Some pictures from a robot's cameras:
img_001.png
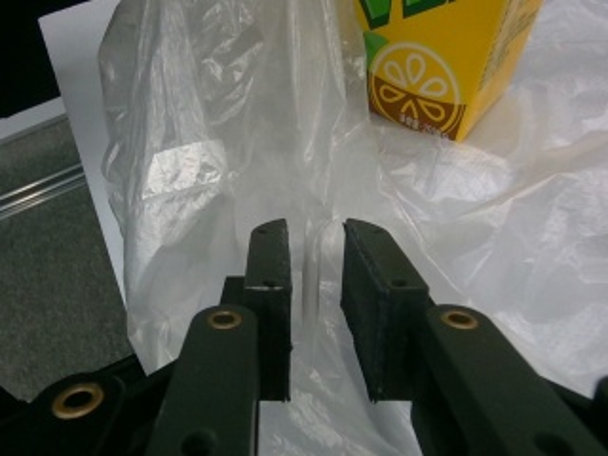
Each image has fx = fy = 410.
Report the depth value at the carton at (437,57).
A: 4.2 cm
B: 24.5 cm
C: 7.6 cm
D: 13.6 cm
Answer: D
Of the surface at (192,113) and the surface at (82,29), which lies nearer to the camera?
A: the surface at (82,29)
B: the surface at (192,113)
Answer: B
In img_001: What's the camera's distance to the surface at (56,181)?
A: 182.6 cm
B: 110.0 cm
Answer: B
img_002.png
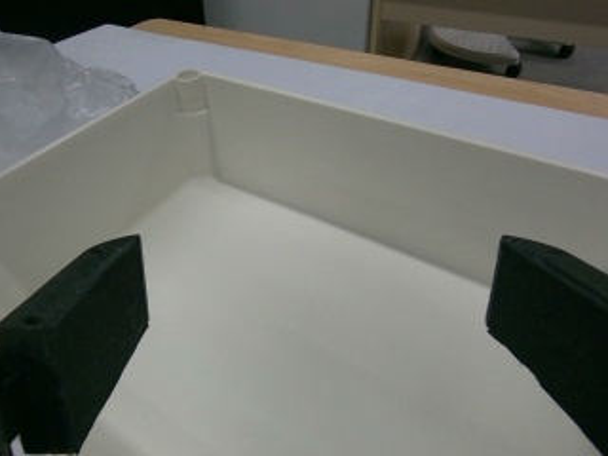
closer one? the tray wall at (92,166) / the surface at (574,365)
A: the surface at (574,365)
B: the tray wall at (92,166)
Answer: A
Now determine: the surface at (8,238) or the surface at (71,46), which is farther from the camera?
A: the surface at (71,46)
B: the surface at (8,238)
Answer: A
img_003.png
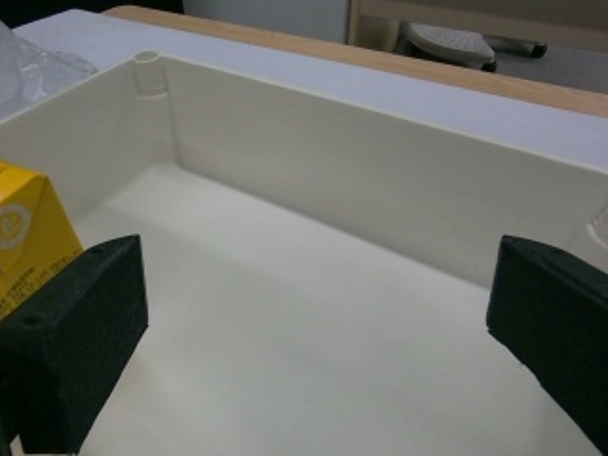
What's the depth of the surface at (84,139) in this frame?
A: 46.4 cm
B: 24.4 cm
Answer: B
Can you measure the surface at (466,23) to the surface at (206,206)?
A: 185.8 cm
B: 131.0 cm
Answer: B
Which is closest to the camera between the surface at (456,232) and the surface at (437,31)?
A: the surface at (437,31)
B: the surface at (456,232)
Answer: B
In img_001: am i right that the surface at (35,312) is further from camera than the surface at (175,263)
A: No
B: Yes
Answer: B
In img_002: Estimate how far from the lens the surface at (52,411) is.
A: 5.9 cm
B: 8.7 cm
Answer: A
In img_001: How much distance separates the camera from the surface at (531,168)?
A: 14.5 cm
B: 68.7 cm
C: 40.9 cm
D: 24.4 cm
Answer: A
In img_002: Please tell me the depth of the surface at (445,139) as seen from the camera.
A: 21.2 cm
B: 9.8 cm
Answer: A
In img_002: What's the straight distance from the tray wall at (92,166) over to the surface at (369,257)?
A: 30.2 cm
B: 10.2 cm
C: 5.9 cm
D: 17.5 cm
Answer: D
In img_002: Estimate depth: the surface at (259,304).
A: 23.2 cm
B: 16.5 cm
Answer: A
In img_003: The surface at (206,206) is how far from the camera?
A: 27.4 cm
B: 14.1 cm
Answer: A
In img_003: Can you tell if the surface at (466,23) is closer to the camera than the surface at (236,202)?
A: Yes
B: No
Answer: B
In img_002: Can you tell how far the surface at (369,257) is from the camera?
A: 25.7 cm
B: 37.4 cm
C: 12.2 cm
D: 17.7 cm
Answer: A
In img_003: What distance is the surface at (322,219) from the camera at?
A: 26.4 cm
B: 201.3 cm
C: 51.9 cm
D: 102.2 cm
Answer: A
